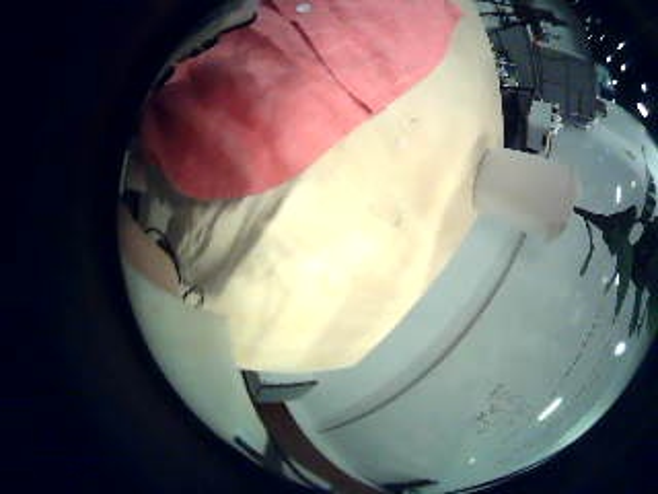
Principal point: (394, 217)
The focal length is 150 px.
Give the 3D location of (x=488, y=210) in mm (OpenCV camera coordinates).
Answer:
(217, -16, 324)

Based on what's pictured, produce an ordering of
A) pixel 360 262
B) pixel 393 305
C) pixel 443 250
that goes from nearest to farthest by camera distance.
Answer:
pixel 360 262 < pixel 393 305 < pixel 443 250

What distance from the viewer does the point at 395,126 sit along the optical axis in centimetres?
14.3

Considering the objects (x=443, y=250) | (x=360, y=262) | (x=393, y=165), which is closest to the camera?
(x=393, y=165)

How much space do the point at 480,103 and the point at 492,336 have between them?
0.87m

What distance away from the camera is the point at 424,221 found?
24.0 centimetres

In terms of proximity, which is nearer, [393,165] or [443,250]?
[393,165]

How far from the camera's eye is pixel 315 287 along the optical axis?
0.15 meters

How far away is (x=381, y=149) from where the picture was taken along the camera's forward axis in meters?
0.14

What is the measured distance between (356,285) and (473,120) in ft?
1.08

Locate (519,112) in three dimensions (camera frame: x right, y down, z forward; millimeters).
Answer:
(865, -734, 737)

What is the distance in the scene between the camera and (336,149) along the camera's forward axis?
116 millimetres

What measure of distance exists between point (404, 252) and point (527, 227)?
266 millimetres

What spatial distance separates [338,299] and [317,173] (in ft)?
0.52

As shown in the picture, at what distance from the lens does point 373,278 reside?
0.695 ft

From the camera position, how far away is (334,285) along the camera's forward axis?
0.17 metres

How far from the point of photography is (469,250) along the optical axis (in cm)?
79.4

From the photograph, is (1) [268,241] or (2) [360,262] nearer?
(1) [268,241]

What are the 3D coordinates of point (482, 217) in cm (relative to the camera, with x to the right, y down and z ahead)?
(52.8, -0.3, 85.5)

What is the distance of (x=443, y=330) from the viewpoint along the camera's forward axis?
0.64 metres

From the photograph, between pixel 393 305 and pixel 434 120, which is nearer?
pixel 434 120

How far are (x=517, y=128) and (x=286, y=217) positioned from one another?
1.20 meters

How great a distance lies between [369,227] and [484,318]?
769 millimetres
